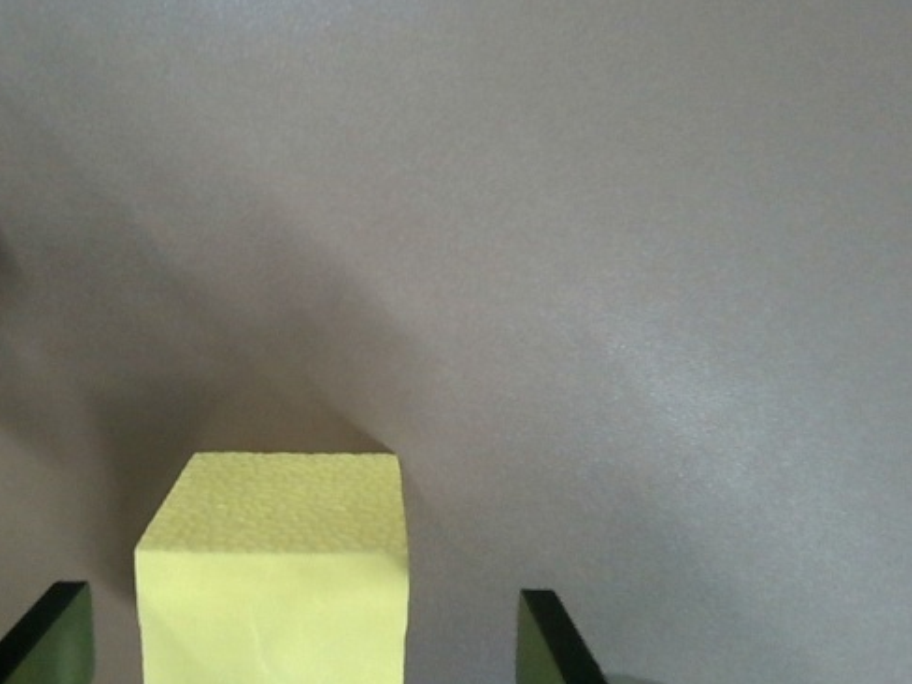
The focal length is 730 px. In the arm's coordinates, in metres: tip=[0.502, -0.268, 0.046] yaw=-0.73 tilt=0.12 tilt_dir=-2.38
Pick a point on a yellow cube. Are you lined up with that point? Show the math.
Yellow cube: pixel (273, 613)
Where the gripper would land: (306, 625)
Gap right in the image ≈ -0.005 m
Gap up in the image ≈ 0.013 m
Image right, in the arm's axes = (cos(yaw), sin(yaw)) = (cos(-0.73), sin(-0.73)) = (0.745, -0.667)
Image up, in the arm's axes = (-sin(yaw), cos(yaw)) = (0.667, 0.745)
Move = gap right × image right + gap up × image up = -0.005 × (0.745, -0.667) + 0.013 × (0.667, 0.745) = (0.005, 0.013) m
New position = tip + move = (0.502, -0.268) + (0.005, 0.013) = (0.507, -0.255) m
Length of the move = √(0.005² + 0.013²) = 0.014 m
Lined up (within 0.02 m)? 0.014 < 0.02, so yes
